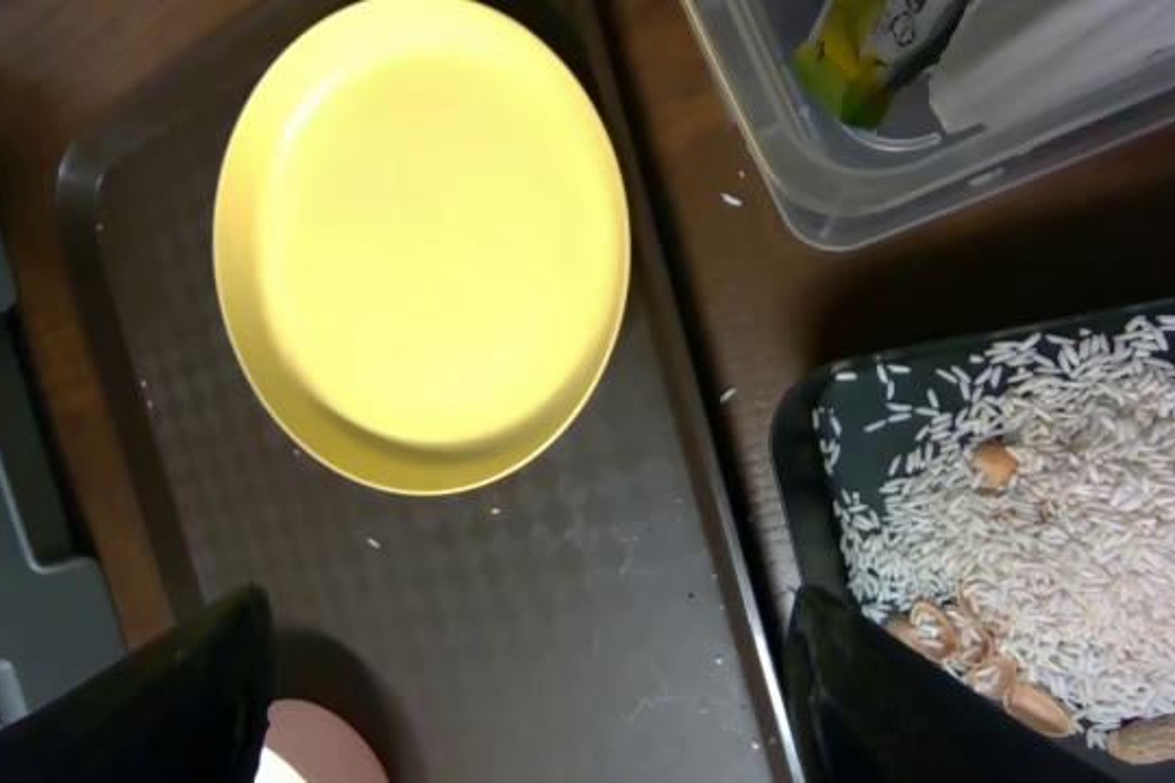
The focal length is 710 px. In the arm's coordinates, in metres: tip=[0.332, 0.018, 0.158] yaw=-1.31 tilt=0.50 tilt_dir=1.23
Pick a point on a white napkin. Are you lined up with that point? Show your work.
White napkin: pixel (1039, 51)
Going straight down, the gripper lands at: (724, 422)
Error right in the image ≈ 0.074 m
Error up in the image ≈ 0.101 m
Image right, in the arm's axes = (cos(yaw), sin(yaw)) = (cos(-1.31), sin(-1.31)) = (0.258, -0.966)
Image up, in the arm's axes = (-sin(yaw), cos(yaw)) = (0.966, 0.258)
Move = error right × image right + error up × image up = 0.074 × (0.258, -0.966) + 0.101 × (0.966, 0.258) = (0.117, -0.045) m
Goal = tip + move = (0.332, 0.018) + (0.117, -0.045) = (0.449, -0.027) m
Distance to move = √(0.117² + (-0.045)²) = 0.125 m
Lined up (within 0.02 m)? 0.125 ≥ 0.02, so no
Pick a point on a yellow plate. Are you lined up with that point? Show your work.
Yellow plate: pixel (425, 231)
Going straight down, the gripper lands at: (724, 422)
Error right in the image ≈ -0.116 m
Error up in the image ≈ 0.068 m
Image right, in the arm's axes = (cos(yaw), sin(yaw)) = (cos(-1.31), sin(-1.31)) = (0.258, -0.966)
Image up, in the arm's axes = (-sin(yaw), cos(yaw)) = (0.966, 0.258)
Move = error right × image right + error up × image up = -0.116 × (0.258, -0.966) + 0.068 × (0.966, 0.258) = (0.036, 0.130) m
Goal = tip + move = (0.332, 0.018) + (0.036, 0.130) = (0.368, 0.148) m
Distance to move = √(0.036² + 0.130²) = 0.135 m
Lined up (within 0.02 m)? 0.135 ≥ 0.02, so no
